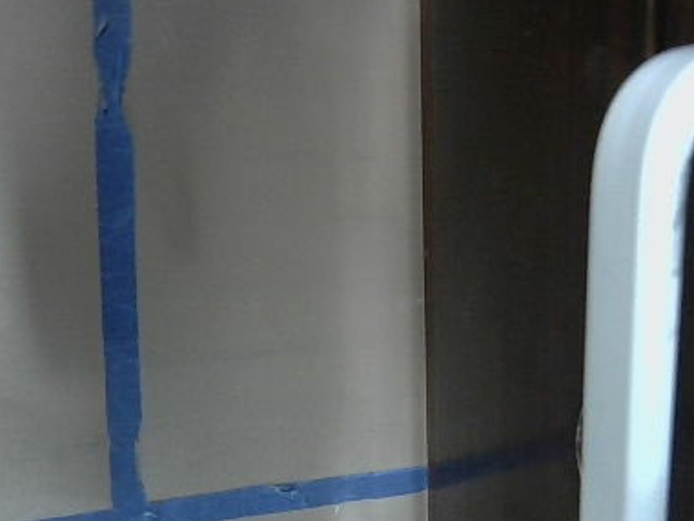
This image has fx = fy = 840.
Does the spot at x=265, y=20 lie beyond 47 cm of the camera? nope
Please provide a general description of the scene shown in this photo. The photo shows a flat, greyish-beige surface marked with strips of blue tape, one running vertically and another running across the bottom. To the right is a dark brown area, and a smooth white object with a rounded upper corner stands in front of it at the right edge.
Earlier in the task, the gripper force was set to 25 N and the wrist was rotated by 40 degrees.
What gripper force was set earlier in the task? The gripper force was set to 25 N.
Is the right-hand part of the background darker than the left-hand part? Yes, the right-hand part of the background is darker than the left-hand part.
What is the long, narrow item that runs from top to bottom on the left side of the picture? It is a strip of blue tape.
